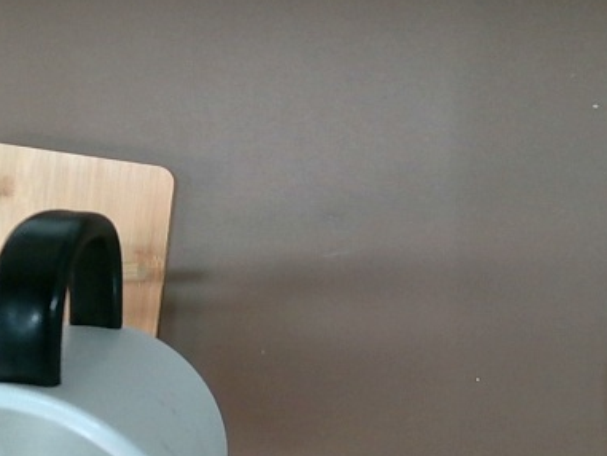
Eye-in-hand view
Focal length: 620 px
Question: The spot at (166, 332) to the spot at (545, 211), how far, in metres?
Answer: Straight line: 0.305 m.

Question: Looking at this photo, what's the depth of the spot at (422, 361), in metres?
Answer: Close to 0.486 m.

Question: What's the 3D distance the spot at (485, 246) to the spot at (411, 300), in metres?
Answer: About 0.069 m, straight-line.

